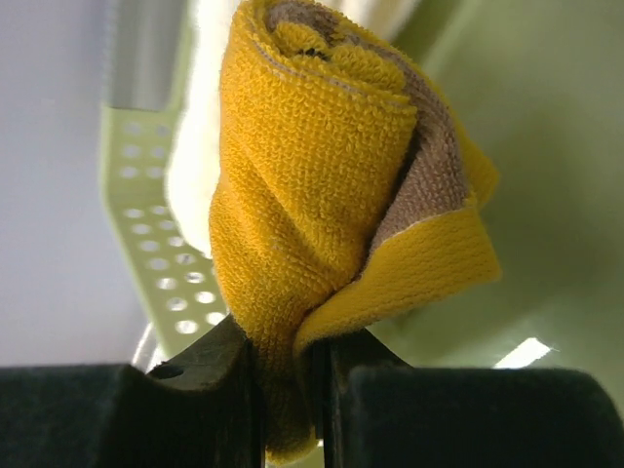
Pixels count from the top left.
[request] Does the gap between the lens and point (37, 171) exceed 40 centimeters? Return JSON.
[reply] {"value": false}
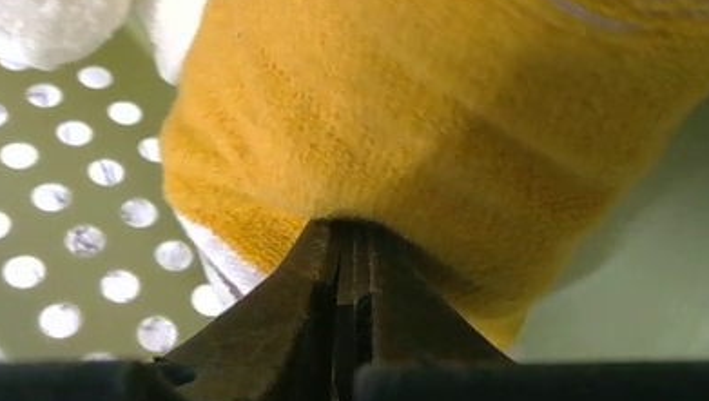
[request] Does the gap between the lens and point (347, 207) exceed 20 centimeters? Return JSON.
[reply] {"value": false}
